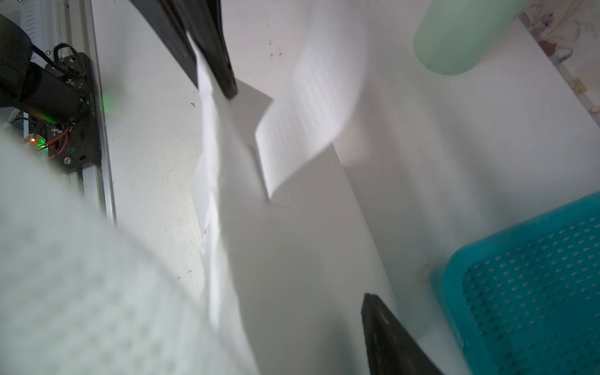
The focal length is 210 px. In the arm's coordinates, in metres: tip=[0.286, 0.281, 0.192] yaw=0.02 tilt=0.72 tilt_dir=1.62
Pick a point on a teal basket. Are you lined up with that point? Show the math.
Teal basket: pixel (517, 285)
Spot straight below the gripper: (307, 266)
Offset right in the image ≈ 0.261 m
Offset up in the image ≈ -0.019 m
Image right, in the arm's axes = (cos(yaw), sin(yaw)) = (cos(0.02), sin(0.02)) = (1.000, 0.020)
Image up, in the arm's axes = (-sin(yaw), cos(yaw)) = (-0.020, 1.000)
Move = offset right × image right + offset up × image up = 0.261 × (1.000, 0.020) + (-0.019) × (-0.020, 1.000) = (0.261, -0.014) m
Target = tip + move = (0.286, 0.281) + (0.261, -0.014) = (0.547, 0.267) m
Distance to move = √(0.261² + (-0.014)²) = 0.261 m
Lined up (within 0.02 m)? 0.261 ≥ 0.02, so no
